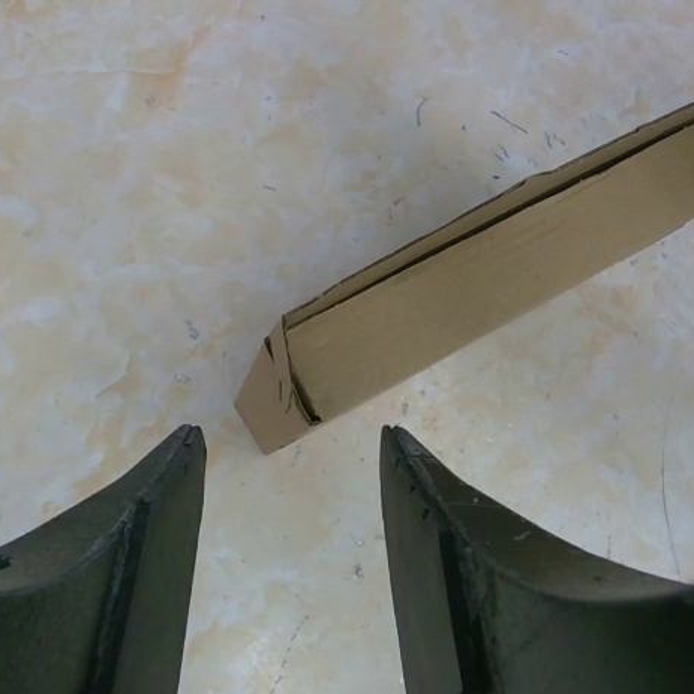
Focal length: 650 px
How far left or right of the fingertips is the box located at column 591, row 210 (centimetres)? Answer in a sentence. In the left-right direction, the box located at column 591, row 210 is displaced from the claw by 10.2cm to the right.
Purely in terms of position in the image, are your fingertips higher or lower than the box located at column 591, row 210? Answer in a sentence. The fingertips are lower in the image.
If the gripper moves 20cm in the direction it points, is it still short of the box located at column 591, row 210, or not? No
